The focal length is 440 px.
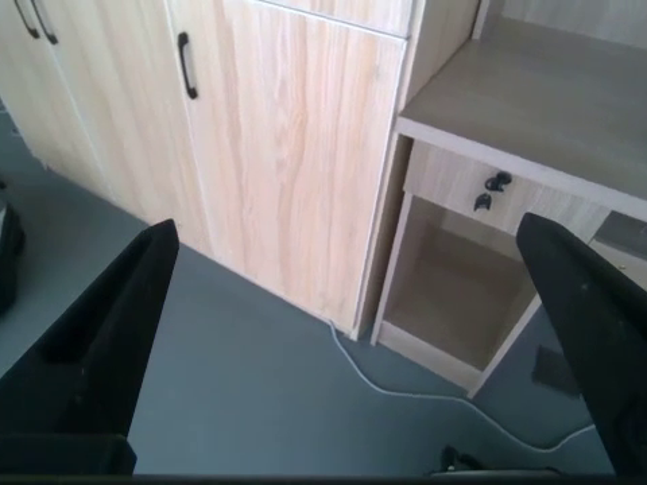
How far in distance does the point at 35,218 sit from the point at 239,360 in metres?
0.802

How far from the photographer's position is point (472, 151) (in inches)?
24.63

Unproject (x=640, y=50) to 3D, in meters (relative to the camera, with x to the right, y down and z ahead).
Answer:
(0.564, -0.342, 0.817)

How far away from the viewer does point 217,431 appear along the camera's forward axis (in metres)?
0.970

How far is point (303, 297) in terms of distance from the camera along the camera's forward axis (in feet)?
3.521

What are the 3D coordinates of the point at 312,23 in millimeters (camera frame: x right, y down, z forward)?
(-16, -307, 625)

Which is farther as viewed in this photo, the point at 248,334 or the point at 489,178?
the point at 248,334

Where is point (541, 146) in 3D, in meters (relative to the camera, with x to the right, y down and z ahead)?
(0.298, -0.132, 0.622)

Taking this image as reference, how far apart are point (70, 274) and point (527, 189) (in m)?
1.147

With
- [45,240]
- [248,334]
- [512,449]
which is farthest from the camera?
[45,240]

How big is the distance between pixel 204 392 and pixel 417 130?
2.506ft

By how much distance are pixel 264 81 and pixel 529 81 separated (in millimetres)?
427

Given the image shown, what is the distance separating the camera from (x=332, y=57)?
2.102 ft

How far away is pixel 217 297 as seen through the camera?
1189mm

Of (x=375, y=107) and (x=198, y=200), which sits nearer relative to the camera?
(x=375, y=107)

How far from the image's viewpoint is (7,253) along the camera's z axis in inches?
42.13

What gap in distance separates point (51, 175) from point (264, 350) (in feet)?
3.167

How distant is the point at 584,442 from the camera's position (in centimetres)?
98.7

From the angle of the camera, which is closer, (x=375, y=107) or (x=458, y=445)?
(x=375, y=107)

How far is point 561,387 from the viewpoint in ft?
3.482

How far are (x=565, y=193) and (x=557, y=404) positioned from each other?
0.650 m

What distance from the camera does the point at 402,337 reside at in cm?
105.5

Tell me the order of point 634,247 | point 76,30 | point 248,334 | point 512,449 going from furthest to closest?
point 248,334, point 512,449, point 76,30, point 634,247
